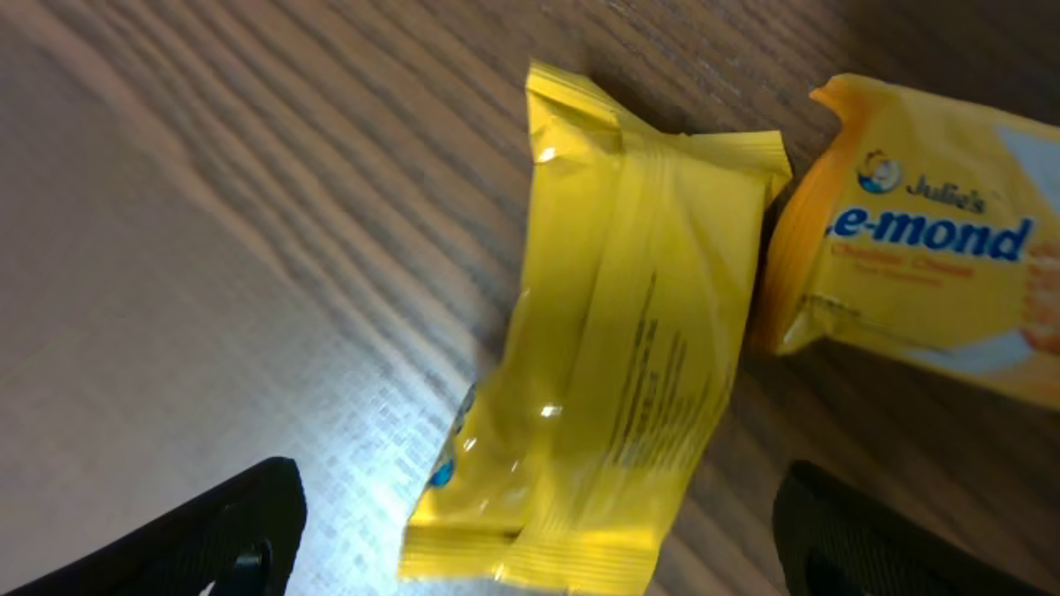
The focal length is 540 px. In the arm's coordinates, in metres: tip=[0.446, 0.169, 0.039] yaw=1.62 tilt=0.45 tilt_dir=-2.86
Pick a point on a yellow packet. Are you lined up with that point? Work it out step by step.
Yellow packet: pixel (547, 510)
Going straight down, the gripper lands at: (538, 458)
Error right in the picture ≈ 0.001 m
Error up in the picture ≈ -0.013 m
Picture right, in the arm's axes = (cos(yaw), sin(yaw)) = (cos(1.62), sin(1.62)) = (-0.049, 0.999)
Picture up, in the arm's axes = (-sin(yaw), cos(yaw)) = (-0.999, -0.049)
Move = error right * picture right + error up * picture up = 0.001 * (-0.049, 0.999) + (-0.013) * (-0.999, -0.049) = (0.013, 0.002) m
Target = tip + move = (0.446, 0.169) + (0.013, 0.002) = (0.459, 0.171) m
Distance to move = sqrt(0.013^2 + 0.002^2) = 0.013 m
Lined up (within 0.02 m)? 0.013 < 0.02, so yes
